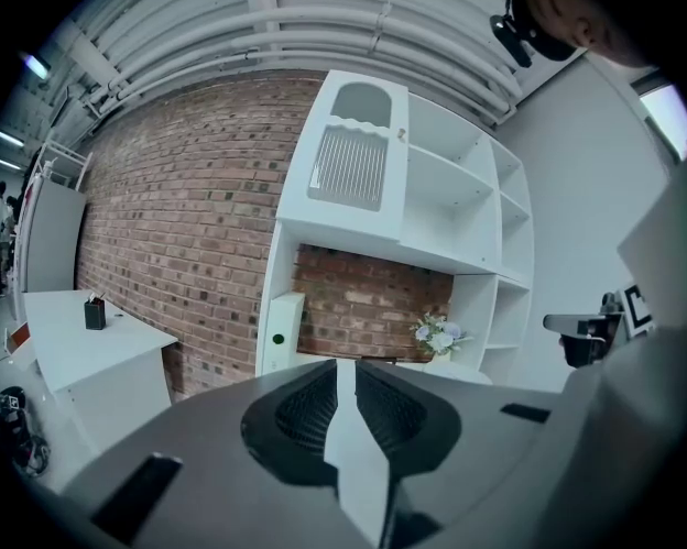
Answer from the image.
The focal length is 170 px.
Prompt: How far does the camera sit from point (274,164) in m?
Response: 0.697 m

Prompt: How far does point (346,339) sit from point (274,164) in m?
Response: 0.902 m

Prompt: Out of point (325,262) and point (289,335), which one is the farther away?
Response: Point (325,262)

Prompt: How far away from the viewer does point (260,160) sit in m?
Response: 0.690 m

